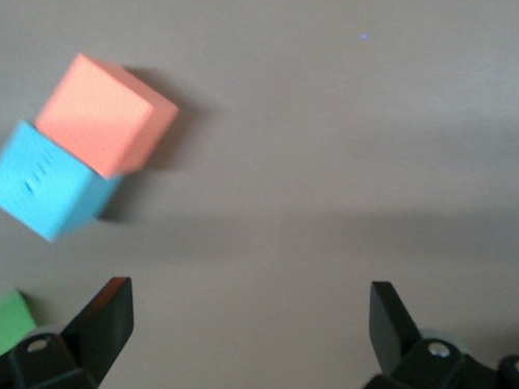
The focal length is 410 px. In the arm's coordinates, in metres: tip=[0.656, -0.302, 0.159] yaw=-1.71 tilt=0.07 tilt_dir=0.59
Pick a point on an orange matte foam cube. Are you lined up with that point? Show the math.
Orange matte foam cube: at (101, 114)
Going straight down, the gripper lands at: (274, 219)
Offset right in the picture ≈ -0.111 m
Offset up in the picture ≈ 0.084 m
Picture right, in the arm's axes = (cos(yaw), sin(yaw)) = (cos(-1.71), sin(-1.71)) = (-0.139, -0.990)
Picture up, in the arm's axes = (-sin(yaw), cos(yaw)) = (0.990, -0.139)
Move = offset right × picture right + offset up × picture up = -0.111 × (-0.139, -0.990) + 0.084 × (0.990, -0.139) = (0.099, 0.098) m
Goal = tip + move = (0.656, -0.302) + (0.099, 0.098) = (0.755, -0.204) m
Distance to move = √(0.099² + 0.098²) = 0.139 m
Lined up (within 0.02 m)? 0.139 ≥ 0.02, so no
